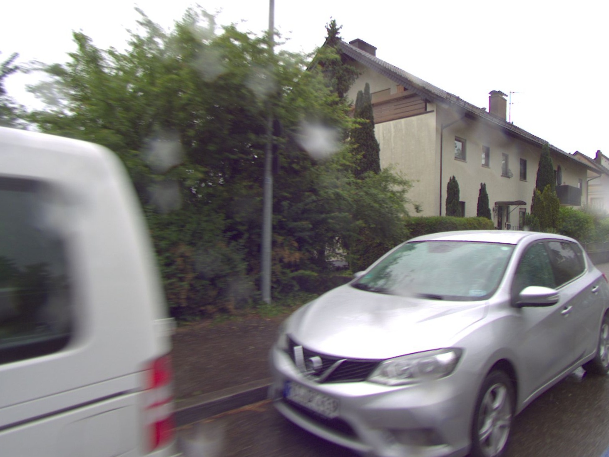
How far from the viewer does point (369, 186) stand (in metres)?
9.36

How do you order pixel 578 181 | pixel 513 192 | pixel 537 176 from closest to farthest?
pixel 513 192 → pixel 537 176 → pixel 578 181

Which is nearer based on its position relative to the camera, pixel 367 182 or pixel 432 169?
pixel 367 182

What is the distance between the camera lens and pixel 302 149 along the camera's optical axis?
27.3ft

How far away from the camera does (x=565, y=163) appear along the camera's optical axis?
3062 cm

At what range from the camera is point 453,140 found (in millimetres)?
18518

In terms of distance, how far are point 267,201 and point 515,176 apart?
67.1 ft

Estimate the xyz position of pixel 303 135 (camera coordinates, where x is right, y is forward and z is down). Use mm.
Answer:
(-27, 7154, -1547)

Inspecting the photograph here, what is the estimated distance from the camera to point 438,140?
17420 millimetres

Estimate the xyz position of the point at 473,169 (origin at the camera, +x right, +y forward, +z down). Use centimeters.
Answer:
(818, 2002, -275)

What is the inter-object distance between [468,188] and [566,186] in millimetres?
13360

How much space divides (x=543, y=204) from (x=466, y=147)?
4.16 m

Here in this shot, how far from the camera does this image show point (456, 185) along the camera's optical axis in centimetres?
1704

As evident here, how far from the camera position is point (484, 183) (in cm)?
1888

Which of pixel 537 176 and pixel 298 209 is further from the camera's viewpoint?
pixel 537 176

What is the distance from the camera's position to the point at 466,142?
64.5 ft

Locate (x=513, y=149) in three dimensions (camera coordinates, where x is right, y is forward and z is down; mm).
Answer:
(11819, 23489, -4284)

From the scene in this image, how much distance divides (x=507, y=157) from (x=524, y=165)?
10.2ft

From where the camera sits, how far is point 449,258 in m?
4.78

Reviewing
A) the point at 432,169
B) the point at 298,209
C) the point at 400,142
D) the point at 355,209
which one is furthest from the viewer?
the point at 400,142

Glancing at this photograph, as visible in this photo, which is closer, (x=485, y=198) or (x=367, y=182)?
(x=367, y=182)

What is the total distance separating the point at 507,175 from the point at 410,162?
7.97m

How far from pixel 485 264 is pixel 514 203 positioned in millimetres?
20603
